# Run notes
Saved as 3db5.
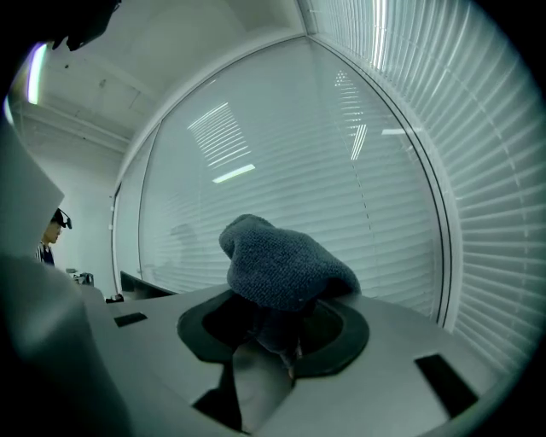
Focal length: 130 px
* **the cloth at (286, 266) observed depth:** 73 millimeters.
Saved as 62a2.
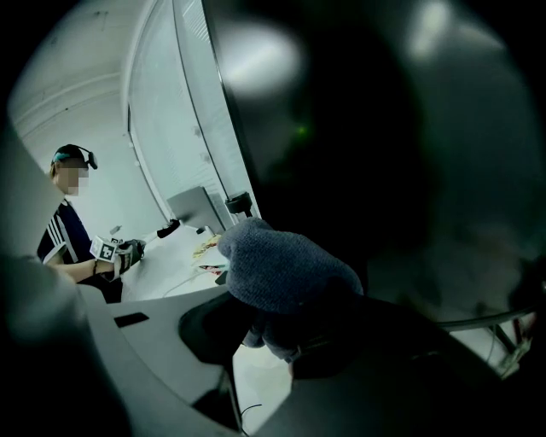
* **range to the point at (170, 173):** 676 millimeters.
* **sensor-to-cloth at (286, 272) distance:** 67 millimeters.
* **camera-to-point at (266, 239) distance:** 74 millimeters.
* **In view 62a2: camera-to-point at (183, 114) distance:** 348 millimeters.
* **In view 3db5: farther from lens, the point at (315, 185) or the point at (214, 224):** The point at (214, 224).
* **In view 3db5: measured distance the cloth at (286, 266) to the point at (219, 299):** 45 millimeters.
